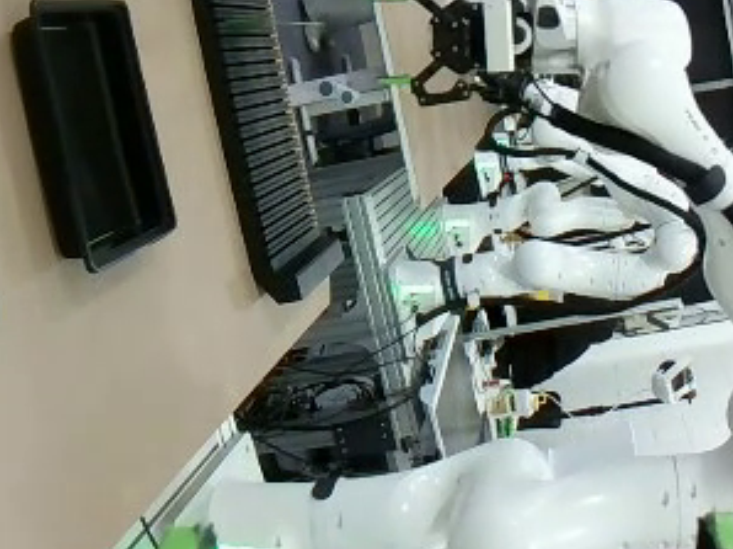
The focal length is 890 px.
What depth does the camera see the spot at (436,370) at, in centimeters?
Maybe 213.3 centimeters.

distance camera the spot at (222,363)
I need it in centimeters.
91.1 centimeters or so.

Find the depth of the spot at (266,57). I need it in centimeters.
Estimated at 99.1 centimeters.

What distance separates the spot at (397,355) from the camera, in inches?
Roughly 76.6 inches.

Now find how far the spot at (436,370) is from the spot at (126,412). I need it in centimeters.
It's about 146.2 centimeters.

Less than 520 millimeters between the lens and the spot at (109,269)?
no

